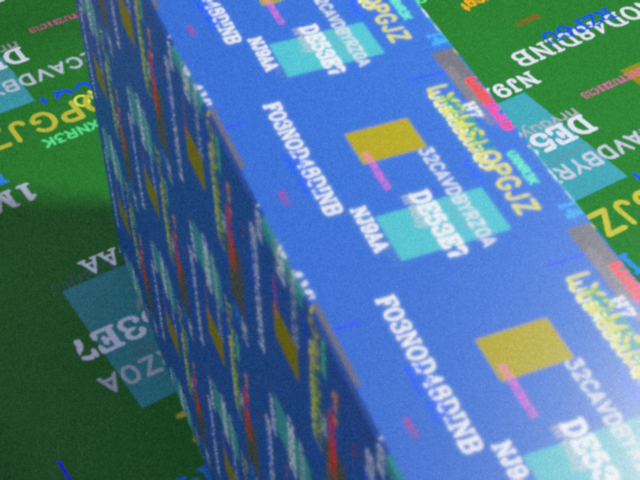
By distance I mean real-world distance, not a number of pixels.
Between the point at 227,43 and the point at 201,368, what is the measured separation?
5.20 inches

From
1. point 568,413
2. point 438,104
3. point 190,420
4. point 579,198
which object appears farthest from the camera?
point 579,198

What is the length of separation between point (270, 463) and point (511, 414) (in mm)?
120

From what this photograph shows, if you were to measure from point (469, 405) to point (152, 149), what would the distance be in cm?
17.9

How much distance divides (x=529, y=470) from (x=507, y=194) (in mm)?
69

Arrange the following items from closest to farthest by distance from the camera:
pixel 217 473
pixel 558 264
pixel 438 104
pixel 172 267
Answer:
pixel 558 264
pixel 438 104
pixel 172 267
pixel 217 473

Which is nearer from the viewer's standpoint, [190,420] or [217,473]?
[217,473]

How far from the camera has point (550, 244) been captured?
0.264 m

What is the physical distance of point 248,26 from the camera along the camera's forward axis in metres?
0.320

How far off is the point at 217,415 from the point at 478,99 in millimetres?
155

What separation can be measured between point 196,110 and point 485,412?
111mm

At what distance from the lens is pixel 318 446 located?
0.915ft

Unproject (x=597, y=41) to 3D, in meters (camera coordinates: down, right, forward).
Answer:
(-0.096, 0.135, 0.649)

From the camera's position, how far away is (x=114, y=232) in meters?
0.559

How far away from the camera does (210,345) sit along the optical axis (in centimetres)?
38.4

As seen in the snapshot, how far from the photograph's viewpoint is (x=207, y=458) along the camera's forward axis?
460 millimetres

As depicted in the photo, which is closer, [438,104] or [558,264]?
[558,264]

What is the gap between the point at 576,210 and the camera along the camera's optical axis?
0.888 ft

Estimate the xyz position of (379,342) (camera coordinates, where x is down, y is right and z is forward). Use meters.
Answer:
(0.019, 0.011, 0.246)

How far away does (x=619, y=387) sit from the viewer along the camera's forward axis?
23.7cm

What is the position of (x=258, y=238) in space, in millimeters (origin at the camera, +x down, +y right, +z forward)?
(0, -13, 280)

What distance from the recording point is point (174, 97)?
330mm

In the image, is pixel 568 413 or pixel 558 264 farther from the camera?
pixel 558 264
